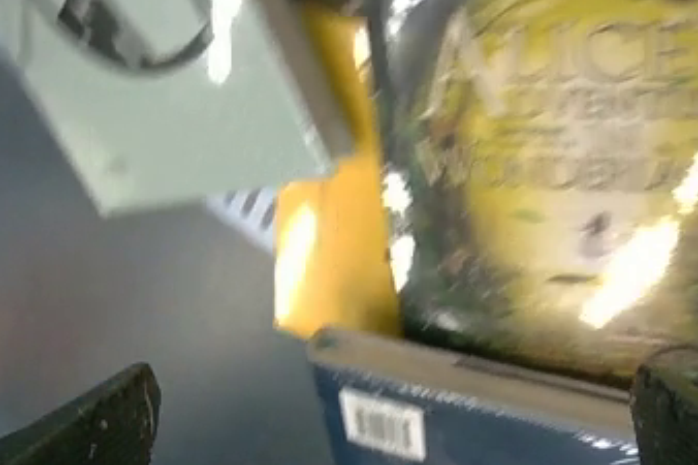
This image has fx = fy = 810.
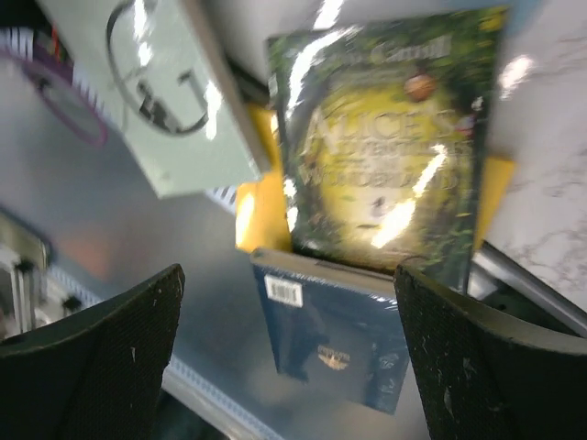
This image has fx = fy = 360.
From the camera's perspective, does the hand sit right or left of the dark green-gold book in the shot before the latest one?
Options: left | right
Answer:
left
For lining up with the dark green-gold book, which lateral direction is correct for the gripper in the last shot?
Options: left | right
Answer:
right
